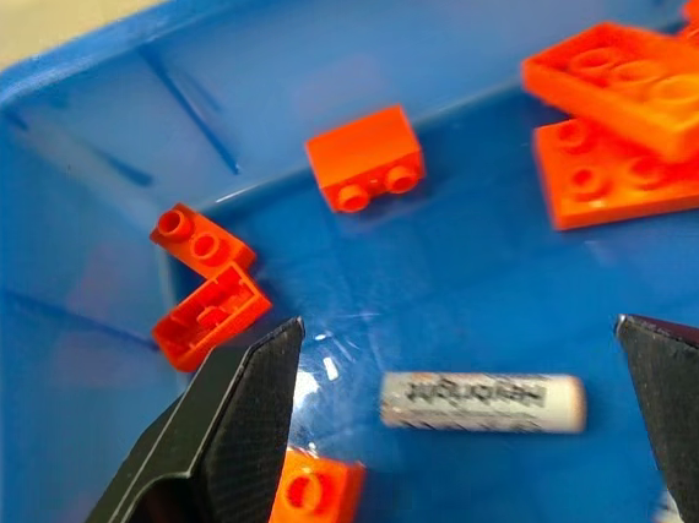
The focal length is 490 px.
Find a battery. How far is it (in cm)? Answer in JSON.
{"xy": [481, 402], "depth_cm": 12.7}
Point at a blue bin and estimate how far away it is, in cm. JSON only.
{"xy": [112, 110], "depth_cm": 13.1}
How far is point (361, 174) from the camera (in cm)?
15.7
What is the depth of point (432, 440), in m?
0.13
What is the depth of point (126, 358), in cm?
13.3
